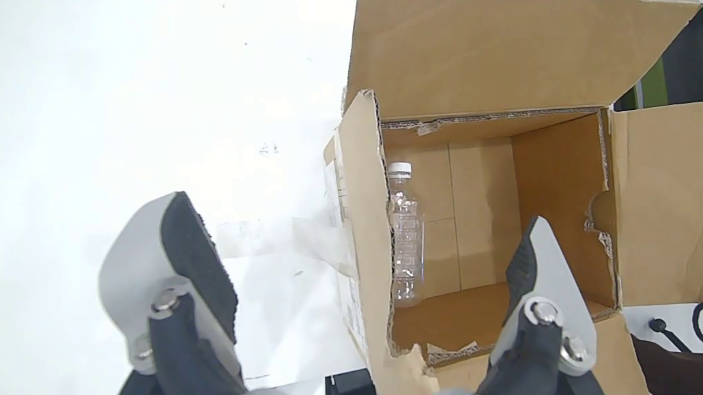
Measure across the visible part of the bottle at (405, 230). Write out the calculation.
Real size ≈ 18.9 cm
Edge pixels: (403, 161), (409, 304)
Size in the image = √((409 − 403)² + (304 − 161)²) = 143 px
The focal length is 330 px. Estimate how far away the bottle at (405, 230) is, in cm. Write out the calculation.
Depth = focal length × real size ÷ size in the image = 330 × 18.9 ÷ 143 = 43.6 cm
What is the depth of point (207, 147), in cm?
40.6
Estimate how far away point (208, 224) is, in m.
0.41
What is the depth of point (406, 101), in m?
0.28
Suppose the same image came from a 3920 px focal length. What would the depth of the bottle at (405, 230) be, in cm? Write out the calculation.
Depth = focal length × real size ÷ size in the image = 3920 × 18.9 ÷ 143 = 518.1 cm
